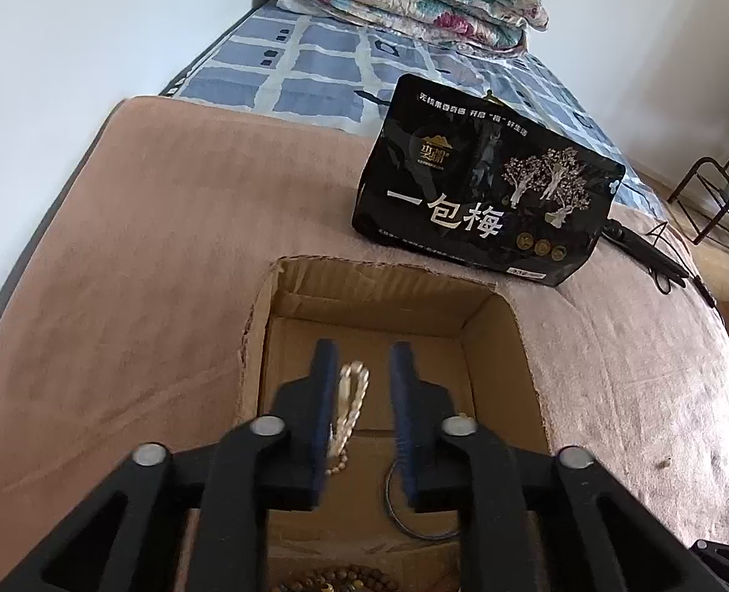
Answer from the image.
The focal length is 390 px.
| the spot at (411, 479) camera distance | 2.9 inches |
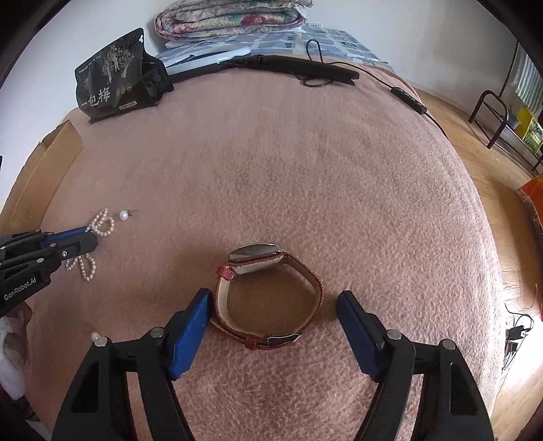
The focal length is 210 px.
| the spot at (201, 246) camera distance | 5.3 inches |
